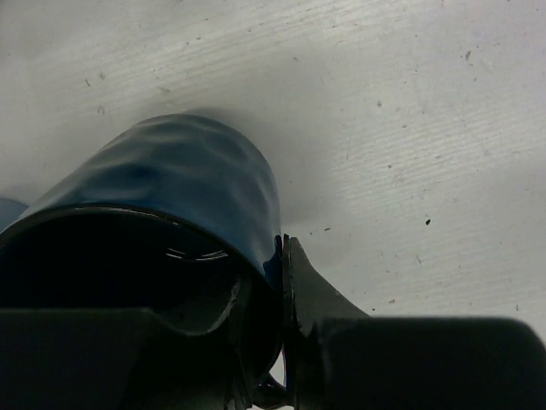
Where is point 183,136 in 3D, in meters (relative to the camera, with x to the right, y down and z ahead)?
(-0.032, -0.024, 0.135)

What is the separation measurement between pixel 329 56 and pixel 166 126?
0.081 m

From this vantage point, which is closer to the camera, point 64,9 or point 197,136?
point 197,136

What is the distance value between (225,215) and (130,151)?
1.51 inches

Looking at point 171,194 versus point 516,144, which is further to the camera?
point 516,144

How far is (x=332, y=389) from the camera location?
0.032m

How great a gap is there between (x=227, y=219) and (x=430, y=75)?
0.122m

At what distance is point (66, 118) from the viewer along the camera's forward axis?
19.2 cm

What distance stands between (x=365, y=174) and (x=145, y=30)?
0.125 m

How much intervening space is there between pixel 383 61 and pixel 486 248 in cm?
11.4

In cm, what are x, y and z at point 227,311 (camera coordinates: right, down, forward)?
(-0.9, 2.2, 7.8)

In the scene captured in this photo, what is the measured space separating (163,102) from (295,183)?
7.6 cm

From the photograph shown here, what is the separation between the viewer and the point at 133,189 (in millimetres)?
101

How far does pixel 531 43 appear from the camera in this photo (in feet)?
0.523

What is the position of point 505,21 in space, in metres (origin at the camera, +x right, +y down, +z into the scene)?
(0.102, -0.081, 0.157)

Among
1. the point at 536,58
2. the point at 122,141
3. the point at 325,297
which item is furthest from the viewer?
the point at 536,58

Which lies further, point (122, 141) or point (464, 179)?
point (464, 179)

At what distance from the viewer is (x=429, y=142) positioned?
0.179 metres

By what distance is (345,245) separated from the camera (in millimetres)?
203

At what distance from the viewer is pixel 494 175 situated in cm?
18.2

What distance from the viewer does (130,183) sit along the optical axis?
0.102 meters

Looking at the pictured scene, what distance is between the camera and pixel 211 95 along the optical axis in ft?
0.594

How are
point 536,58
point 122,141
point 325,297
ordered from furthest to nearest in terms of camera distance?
point 536,58 → point 122,141 → point 325,297
